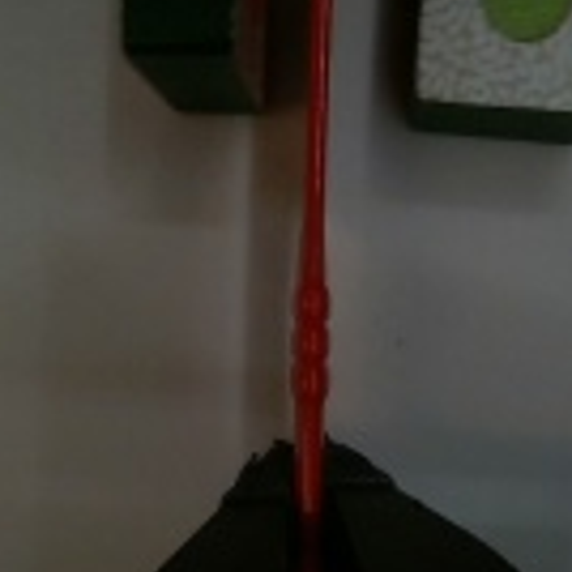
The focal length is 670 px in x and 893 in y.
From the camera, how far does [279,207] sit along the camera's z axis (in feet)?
0.479

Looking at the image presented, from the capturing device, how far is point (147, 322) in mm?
150

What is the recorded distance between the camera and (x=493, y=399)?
0.141 m

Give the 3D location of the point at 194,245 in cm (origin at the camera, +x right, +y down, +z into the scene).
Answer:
(-2.0, -0.6, 14.8)

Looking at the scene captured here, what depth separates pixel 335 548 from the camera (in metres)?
0.102

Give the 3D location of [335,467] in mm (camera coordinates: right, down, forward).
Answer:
(9, 24, 115)

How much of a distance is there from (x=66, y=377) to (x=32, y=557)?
0.034m

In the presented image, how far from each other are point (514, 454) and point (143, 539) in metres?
0.084

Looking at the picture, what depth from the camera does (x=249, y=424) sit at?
0.146 m

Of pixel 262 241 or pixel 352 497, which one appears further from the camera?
pixel 262 241

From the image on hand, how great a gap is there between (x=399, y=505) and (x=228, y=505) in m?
0.026

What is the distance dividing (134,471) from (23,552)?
0.107ft

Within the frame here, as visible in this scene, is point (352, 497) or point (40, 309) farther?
point (40, 309)

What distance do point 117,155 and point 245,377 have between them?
47 millimetres

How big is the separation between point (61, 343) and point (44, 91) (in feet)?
0.141

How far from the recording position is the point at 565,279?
14.0 cm

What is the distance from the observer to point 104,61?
0.153 m

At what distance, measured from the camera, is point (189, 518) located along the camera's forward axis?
0.148 meters

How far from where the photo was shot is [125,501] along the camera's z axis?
0.150 metres

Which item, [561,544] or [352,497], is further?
[561,544]

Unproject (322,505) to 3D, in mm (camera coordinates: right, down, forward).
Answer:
(6, 28, 112)
